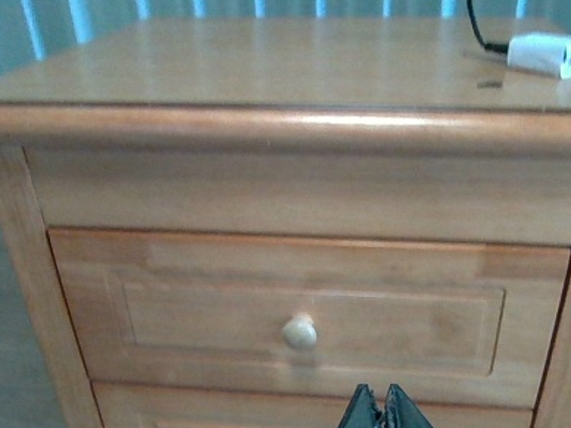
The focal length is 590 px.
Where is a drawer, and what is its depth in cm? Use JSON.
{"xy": [175, 311], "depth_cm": 45.2}
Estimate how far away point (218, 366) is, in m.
0.478
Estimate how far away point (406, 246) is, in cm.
40.0
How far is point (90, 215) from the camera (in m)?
0.416
